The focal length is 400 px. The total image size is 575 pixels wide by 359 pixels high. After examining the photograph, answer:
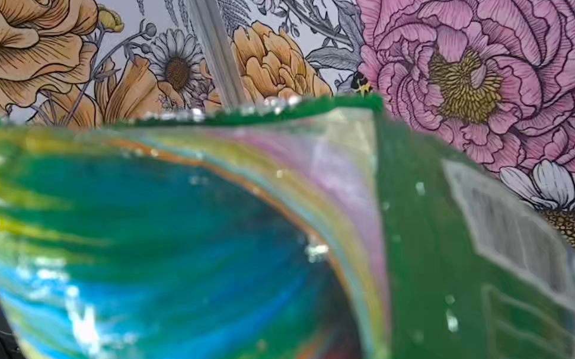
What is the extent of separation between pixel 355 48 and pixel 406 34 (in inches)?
3.49

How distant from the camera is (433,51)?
0.54 m

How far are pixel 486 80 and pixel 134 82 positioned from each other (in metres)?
0.57

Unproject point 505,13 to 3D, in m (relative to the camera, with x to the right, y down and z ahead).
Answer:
(0.230, -0.159, 0.461)

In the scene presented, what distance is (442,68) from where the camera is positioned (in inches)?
21.35

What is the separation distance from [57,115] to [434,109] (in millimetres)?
585

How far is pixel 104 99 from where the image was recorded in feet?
2.34

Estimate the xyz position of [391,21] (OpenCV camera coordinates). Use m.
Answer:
(0.134, -0.186, 0.561)

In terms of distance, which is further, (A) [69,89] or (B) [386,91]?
(A) [69,89]

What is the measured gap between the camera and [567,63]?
44.1cm

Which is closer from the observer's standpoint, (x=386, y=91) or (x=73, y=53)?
(x=386, y=91)

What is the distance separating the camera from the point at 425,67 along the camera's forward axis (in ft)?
1.83

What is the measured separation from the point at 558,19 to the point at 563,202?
20.8cm

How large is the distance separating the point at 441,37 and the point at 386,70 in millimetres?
97

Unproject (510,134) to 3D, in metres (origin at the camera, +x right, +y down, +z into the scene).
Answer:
(0.277, -0.049, 0.520)

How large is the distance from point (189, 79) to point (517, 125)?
0.58 metres

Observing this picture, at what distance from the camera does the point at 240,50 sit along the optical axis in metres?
0.82

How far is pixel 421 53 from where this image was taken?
553 millimetres

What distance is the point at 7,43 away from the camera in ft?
1.97

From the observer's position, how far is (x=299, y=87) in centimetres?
75.9
